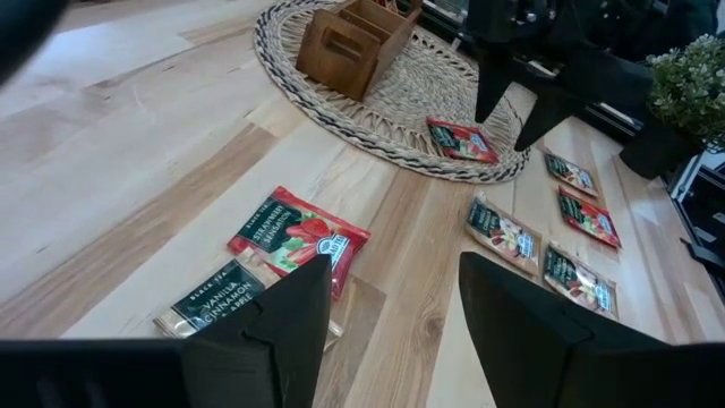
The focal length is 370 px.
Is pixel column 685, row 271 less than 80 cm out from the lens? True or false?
True.
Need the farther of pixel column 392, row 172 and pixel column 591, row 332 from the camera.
Pixel column 392, row 172.
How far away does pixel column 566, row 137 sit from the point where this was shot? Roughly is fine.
Approximately 58 cm.
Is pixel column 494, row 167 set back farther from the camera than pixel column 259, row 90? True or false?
True.
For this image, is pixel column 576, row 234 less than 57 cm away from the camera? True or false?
True.
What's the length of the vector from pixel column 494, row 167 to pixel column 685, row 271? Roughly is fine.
Approximately 27 cm.
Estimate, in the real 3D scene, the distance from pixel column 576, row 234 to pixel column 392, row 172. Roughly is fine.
Approximately 22 cm.
